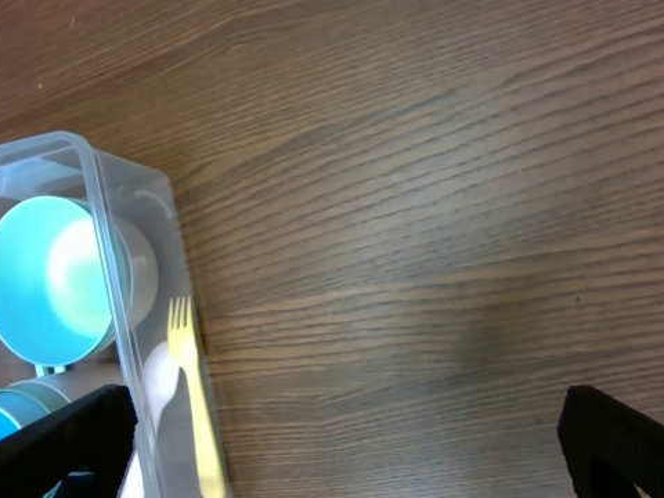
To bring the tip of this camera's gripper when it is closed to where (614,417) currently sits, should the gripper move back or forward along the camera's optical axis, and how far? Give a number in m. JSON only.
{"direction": "back", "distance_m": 0.019}

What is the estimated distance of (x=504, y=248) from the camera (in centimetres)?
29.7

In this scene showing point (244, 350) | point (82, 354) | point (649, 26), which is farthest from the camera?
point (244, 350)

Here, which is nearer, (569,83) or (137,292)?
(569,83)

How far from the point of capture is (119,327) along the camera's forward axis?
0.277 m

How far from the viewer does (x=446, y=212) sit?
30.7 cm

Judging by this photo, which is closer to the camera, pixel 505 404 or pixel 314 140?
pixel 505 404

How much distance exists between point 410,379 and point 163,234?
0.720 ft

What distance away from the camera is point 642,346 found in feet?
0.905

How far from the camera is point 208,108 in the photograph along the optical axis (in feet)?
1.167

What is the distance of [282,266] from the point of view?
1.118ft

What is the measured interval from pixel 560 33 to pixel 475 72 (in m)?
0.057

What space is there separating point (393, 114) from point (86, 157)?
0.665 feet

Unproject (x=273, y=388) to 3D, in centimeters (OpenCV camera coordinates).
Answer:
(-4.5, 10.6, 34.4)

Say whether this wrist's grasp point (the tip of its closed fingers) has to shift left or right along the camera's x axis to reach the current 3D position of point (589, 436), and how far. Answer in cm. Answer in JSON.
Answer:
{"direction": "right", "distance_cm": 4.7}

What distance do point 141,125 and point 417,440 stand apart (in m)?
0.327

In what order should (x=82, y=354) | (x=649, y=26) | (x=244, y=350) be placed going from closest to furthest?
(x=649, y=26) → (x=82, y=354) → (x=244, y=350)

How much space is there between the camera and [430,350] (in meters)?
0.312

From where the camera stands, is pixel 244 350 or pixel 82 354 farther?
pixel 244 350

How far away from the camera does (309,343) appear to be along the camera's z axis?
0.336 meters

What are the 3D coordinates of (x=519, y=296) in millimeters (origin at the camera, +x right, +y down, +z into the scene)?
(125, 32, 295)

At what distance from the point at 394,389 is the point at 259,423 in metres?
0.111

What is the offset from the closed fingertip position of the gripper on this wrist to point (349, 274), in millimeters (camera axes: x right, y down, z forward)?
(11, -16, 232)

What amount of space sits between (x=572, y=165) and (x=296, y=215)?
19.1 centimetres

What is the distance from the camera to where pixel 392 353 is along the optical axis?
31.9 centimetres

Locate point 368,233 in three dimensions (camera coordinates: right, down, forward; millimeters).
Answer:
(26, -11, 322)

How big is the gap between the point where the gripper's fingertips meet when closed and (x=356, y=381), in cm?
24.1
